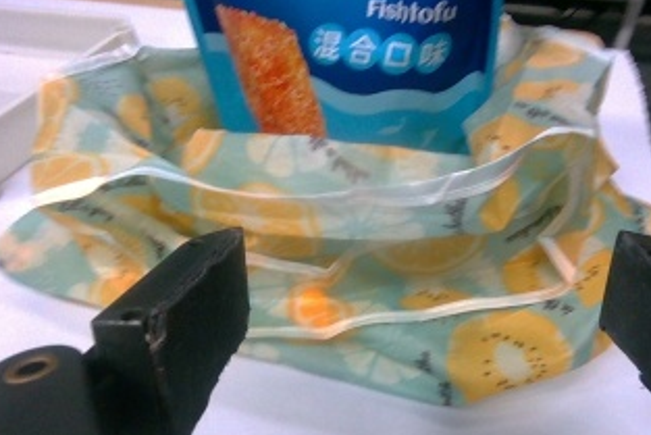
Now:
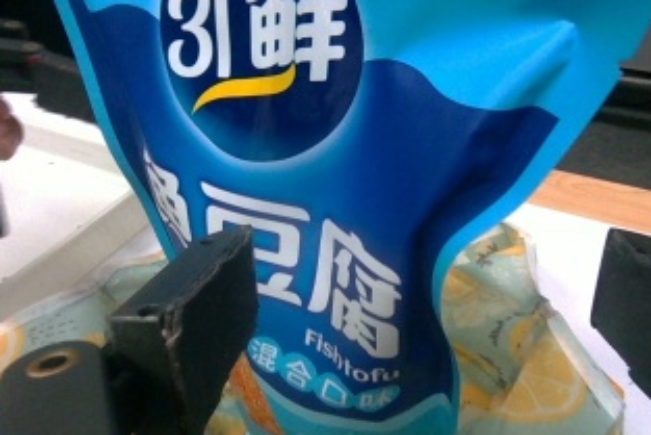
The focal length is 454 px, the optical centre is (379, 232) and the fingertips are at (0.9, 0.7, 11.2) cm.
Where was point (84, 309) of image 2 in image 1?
[123, 72]
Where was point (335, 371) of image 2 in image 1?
[400, 28]
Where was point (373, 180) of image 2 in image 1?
out of view
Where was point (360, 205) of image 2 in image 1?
out of view
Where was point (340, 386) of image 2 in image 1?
[404, 41]
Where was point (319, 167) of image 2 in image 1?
out of view
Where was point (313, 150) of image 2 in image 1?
out of view
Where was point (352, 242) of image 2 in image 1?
out of view
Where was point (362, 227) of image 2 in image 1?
out of view
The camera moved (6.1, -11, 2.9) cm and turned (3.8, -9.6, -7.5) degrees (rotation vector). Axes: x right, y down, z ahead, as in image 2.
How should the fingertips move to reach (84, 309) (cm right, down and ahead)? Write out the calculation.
Match in image 1: (123, 72)
Lens distortion: small
Without the rotation = (123, 72) rotated by (-3.8, 9.6, 7.5) degrees = (238, 91)
Parallax in y = 91 - 309 = -218 px
Pixels from centre = 91 - 232 = -141 px
Depth = (focal length * move down - pixels from centre * move ahead) / parallax = (454 * (-11) - (-141) * 2.9) / (-218) = (-4994 - (-408.9)) / (-218) = -4585.1 / (-218) = 21.0 cm
Right of the camera ~ -13.8 cm
Down from the camera ~ 3.6 cm
From the fingertips = (right, down, depth) - fingertips = (-13.8, 3.6, 21.0) - (0.9, 0.7, 11.2) = (-14.7, 2.9, 9.8) cm
Between the fingers? no
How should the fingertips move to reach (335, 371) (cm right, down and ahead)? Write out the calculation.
Match in image 1: (400, 28)
Lens distortion: small
Without the rotation = (400, 28) rotated by (-3.8, 9.6, 7.5) degrees = (501, 68)
Parallax in y = 68 - 371 = -303 px
Pixels from centre = 68 - 232 = -164 px
Depth = (focal length * move down - pixels from centre * move ahead) / parallax = (454 * (-11) - (-164) * 2.9) / (-303) = (-4994 - (-475.6)) / (-303) = -4518.4 / (-303) = 14.9 cm
Right of the camera = (x - centre x) * depth / focal length = (335 - 379) * 14.9 / 454 = -1.4 cm
Down from the camera = (y - centre y) * depth / focal length = (371 - 232) * 14.9 / 454 = 4.6 cm
From the fingertips = (right, down, depth) - fingertips = (-1.4, 4.6, 14.9) - (0.9, 0.7, 11.2) = (-2.3, 3.9, 3.7) cm
Between the fingers? no
